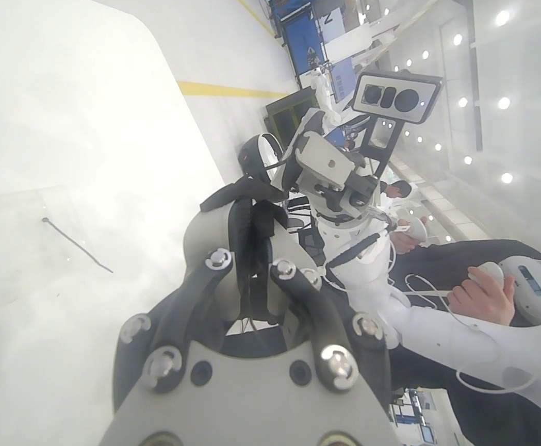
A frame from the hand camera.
The depth of the spot at pixel (113, 146) is 34.4 cm.
The depth gap between the spot at pixel (204, 386) and the farther spot at pixel (456, 7) is 470.7 cm.
Measured from the camera, the spot at pixel (120, 251) is 32.5 cm away.
The distance from the camera to the spot at pixel (409, 147) is 683.7 cm.
The spot at pixel (89, 32) has a depth from the camera of 33.8 cm.
